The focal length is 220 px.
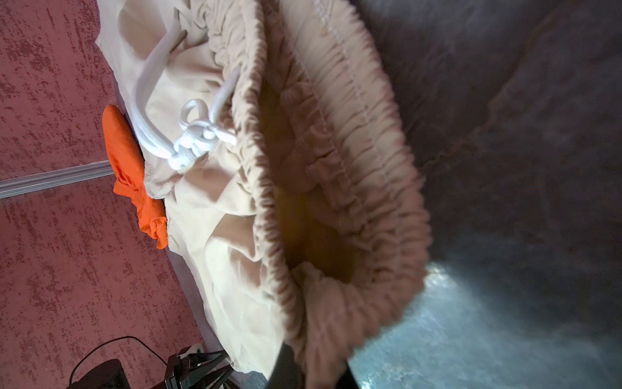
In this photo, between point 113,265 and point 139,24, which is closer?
point 139,24

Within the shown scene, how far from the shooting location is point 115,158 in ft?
1.91

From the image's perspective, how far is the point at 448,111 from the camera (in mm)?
69

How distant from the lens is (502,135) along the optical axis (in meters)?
0.06

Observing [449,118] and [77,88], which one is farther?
[77,88]

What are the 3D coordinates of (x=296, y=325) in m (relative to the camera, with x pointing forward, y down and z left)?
(0.072, 0.042, 0.004)

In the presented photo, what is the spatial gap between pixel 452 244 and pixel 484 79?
51 millimetres

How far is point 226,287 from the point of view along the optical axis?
15.6 cm

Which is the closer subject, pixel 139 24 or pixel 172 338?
pixel 139 24

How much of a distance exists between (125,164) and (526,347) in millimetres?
718

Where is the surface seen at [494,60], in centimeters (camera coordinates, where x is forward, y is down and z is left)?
(5.8, -3.2, -5.0)

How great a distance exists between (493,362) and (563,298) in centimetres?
3.7

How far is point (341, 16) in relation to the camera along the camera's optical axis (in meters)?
0.08

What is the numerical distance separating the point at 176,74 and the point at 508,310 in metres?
0.19

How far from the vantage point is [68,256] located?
2.168 ft

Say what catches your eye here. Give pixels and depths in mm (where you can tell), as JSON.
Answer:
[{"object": "white drawstring", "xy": [188, 135], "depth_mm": 124}, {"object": "waistband", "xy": [353, 188]}]

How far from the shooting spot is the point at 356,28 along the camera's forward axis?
0.07 m

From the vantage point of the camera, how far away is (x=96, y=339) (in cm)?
62.8
